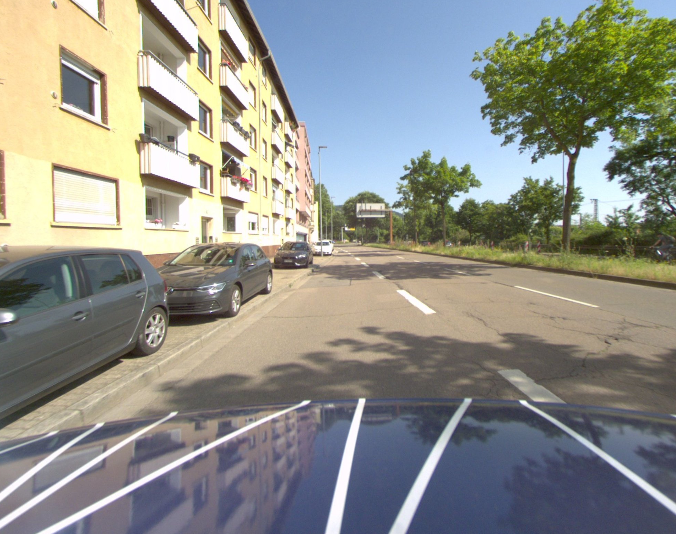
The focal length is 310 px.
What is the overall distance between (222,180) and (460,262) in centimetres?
1409

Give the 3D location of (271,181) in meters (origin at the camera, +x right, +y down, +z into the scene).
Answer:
(-5.15, -6.92, 25.14)

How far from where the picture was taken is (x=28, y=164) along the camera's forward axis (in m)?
7.04

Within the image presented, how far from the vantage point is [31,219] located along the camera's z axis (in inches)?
282

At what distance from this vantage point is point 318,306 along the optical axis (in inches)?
328

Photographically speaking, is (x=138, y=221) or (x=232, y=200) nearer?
(x=138, y=221)

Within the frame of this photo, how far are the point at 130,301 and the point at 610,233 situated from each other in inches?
1275

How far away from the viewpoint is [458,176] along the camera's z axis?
88.8 feet

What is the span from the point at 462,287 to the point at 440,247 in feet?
63.2

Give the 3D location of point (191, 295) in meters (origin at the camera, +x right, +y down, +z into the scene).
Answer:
(-2.50, 0.47, 5.70)

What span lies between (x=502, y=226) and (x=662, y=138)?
1107 inches

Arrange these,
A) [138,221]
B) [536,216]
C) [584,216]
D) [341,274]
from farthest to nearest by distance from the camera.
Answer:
[536,216] > [584,216] > [341,274] > [138,221]

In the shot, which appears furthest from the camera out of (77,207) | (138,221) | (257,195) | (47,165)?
(257,195)

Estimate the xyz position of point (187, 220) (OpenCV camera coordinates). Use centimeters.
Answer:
(-596, -190, 1306)

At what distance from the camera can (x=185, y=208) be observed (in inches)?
511

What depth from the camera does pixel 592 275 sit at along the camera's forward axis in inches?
389

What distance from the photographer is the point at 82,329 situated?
333cm

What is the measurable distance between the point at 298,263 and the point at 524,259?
1100cm

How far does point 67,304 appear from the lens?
329 centimetres

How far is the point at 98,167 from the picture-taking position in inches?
345

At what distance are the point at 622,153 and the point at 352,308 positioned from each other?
74.4 ft

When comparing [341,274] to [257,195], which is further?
[257,195]

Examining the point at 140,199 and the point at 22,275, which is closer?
the point at 22,275
